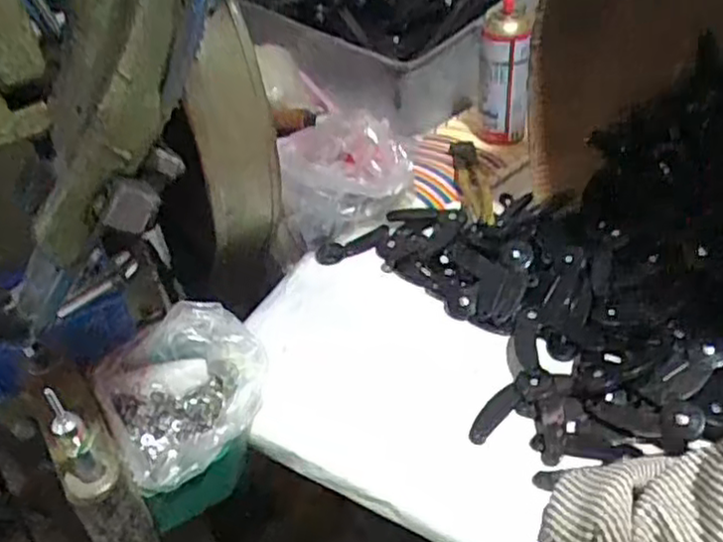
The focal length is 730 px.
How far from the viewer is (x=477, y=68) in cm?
88.1

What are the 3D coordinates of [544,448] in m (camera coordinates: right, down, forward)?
(0.154, 0.149, 0.612)

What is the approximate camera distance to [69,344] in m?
0.550

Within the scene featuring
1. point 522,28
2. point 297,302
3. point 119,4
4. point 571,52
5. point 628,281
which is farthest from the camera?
point 522,28

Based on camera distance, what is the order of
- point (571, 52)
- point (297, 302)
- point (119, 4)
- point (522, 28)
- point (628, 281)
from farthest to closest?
point (522, 28)
point (297, 302)
point (628, 281)
point (571, 52)
point (119, 4)

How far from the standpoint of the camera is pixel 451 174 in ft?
2.888

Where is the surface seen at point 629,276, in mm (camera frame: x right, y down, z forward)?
(258, 5, 700)

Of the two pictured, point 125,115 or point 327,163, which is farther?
point 327,163

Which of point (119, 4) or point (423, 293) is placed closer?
point (119, 4)

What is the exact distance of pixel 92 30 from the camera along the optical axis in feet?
0.992

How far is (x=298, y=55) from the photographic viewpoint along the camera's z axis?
3.129 feet

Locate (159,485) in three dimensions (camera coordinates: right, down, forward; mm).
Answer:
(-151, 160, 541)

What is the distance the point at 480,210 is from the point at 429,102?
20.5cm

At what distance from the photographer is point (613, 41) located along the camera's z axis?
1.999ft

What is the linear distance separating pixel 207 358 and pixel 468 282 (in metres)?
0.273

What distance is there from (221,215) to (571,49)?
35.6cm

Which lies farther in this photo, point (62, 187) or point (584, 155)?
point (584, 155)

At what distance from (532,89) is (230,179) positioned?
29.6 cm

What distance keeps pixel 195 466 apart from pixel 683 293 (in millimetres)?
475

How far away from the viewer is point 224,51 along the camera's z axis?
0.605m

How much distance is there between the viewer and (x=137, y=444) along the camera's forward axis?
595mm

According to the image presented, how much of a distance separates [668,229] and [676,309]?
0.282 feet

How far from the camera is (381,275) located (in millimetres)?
775
